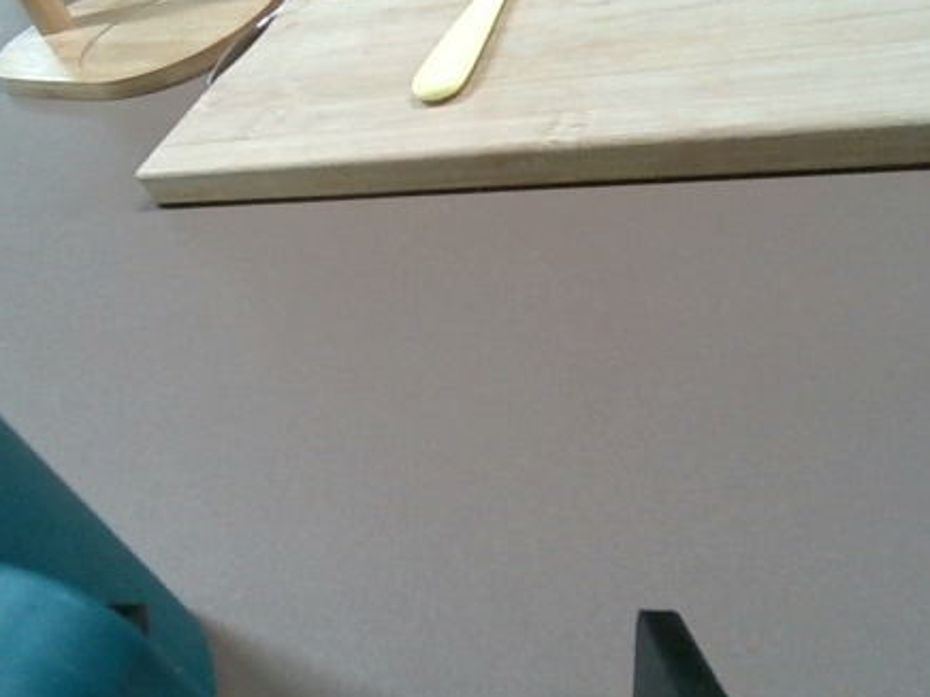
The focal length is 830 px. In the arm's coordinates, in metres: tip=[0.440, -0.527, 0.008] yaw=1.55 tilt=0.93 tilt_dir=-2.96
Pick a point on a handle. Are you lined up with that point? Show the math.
Handle: pixel (77, 685)
Going straight down, the gripper lands at: (417, 686)
Error right in the image: about -0.025 m
Error up in the image: about -0.028 m
Image right, in the arm's axes = (cos(yaw), sin(yaw)) = (cos(1.55), sin(1.55)) = (0.021, 1.000)
Image up, in the arm's axes = (-sin(yaw), cos(yaw)) = (-1.000, 0.021)
Move = error right * image right + error up * image up = -0.025 * (0.021, 1.000) + (-0.028) * (-1.000, 0.021) = (0.027, -0.026) m
Target = tip + move = (0.440, -0.527) + (0.027, -0.026) = (0.467, -0.553) m
Length of the move = sqrt(0.027^2 + (-0.026)^2) = 0.037 m
Lined up (within 0.02 m)? 0.037 >= 0.02, so no
